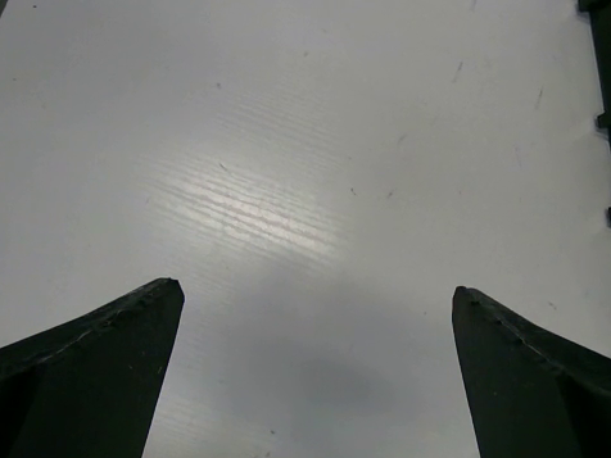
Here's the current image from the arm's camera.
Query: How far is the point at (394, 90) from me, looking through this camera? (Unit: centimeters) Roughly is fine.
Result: 36
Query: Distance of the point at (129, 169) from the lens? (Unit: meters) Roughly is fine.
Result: 0.35
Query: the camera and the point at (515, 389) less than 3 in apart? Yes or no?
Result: no
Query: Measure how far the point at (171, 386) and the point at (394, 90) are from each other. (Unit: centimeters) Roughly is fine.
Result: 26
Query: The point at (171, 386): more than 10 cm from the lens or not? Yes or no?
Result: yes
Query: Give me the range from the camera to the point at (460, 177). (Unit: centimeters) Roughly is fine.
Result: 36
